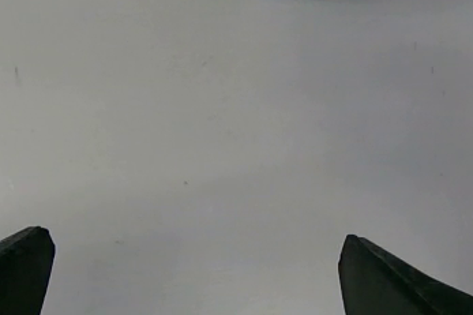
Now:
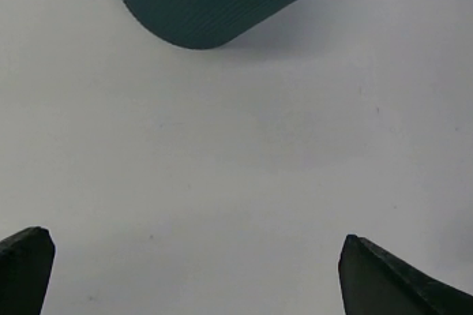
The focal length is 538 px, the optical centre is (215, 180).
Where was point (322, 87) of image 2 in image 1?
[375, 39]
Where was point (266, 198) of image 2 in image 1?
[308, 152]
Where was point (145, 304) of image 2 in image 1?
[173, 253]
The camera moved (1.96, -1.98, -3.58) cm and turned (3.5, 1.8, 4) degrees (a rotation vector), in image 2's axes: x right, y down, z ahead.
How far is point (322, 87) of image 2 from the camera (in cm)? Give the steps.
In image 1: (375, 39)
Lens distortion: small
Without the rotation = (375, 39) rotated by (-3.5, -1.8, -4) degrees = (346, 65)
Shift in x = 346 - 322 = 24 px
Pixels from centre = 346 - 215 = 131 px
Depth = (focal length × move right - pixels from centre × move ahead) / shift = (538 × 1.96 - 131 × (-3.58)) / 24 = (1054.48 - (-468.98)) / 24 = 1523.46 / 24 = 63.5 cm
